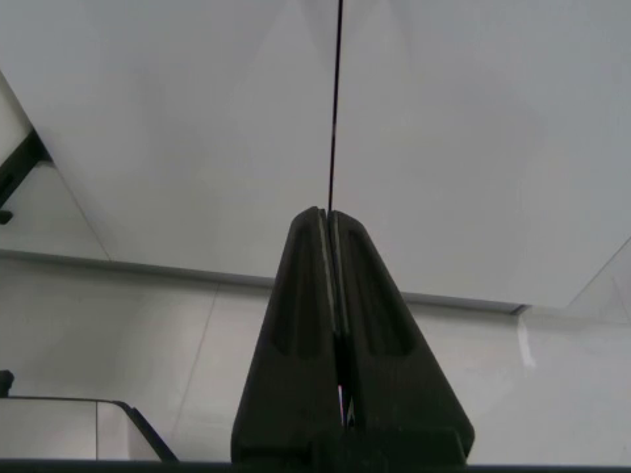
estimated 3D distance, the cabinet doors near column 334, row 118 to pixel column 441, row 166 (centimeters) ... 14.0
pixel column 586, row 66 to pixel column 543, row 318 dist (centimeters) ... 51.5
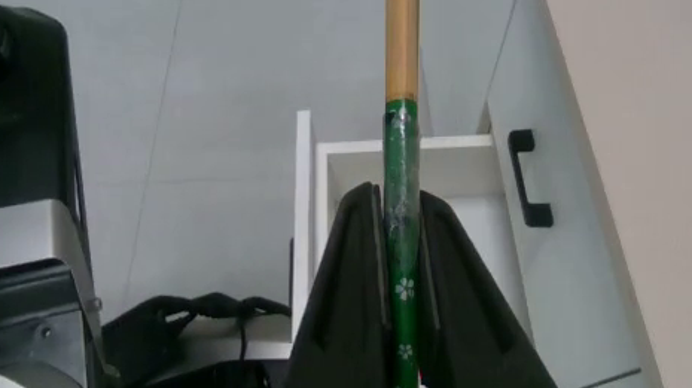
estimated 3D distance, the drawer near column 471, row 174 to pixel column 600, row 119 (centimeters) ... 37.2
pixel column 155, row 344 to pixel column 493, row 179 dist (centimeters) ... 61.7
